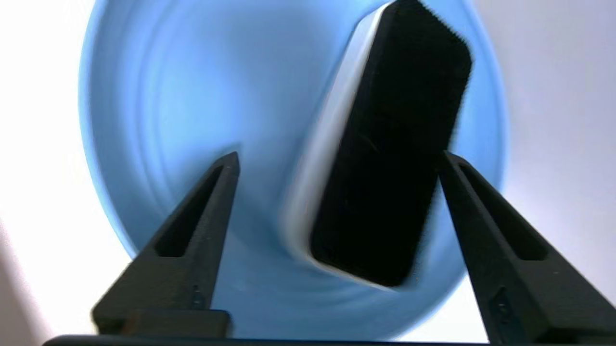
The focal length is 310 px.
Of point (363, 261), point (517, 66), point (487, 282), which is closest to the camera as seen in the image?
point (487, 282)

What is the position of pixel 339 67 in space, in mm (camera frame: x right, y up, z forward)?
(15, 58, 169)

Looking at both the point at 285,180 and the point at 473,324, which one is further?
the point at 473,324

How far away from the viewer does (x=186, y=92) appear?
0.13m

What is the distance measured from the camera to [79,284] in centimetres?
11.8

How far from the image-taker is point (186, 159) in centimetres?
12.9

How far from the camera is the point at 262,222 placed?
0.485 ft

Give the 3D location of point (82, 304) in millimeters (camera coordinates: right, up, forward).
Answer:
(-87, -50, 118)

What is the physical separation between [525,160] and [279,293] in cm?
19.0

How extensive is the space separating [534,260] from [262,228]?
106 millimetres

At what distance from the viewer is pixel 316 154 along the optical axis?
151 millimetres

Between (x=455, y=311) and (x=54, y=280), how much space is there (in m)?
0.22

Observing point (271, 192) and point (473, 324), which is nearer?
point (271, 192)

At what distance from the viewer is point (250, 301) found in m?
0.13

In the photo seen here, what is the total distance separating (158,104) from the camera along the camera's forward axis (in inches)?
4.85

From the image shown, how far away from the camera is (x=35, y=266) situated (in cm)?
11.2

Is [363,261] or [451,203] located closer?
[451,203]

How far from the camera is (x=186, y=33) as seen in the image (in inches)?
5.14

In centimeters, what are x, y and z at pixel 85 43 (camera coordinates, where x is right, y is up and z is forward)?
(-7.4, 4.3, 10.1)

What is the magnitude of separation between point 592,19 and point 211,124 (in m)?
0.28

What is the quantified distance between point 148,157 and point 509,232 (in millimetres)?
124

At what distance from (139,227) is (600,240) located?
0.31m

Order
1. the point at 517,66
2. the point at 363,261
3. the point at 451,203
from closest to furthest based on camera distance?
the point at 451,203
the point at 363,261
the point at 517,66
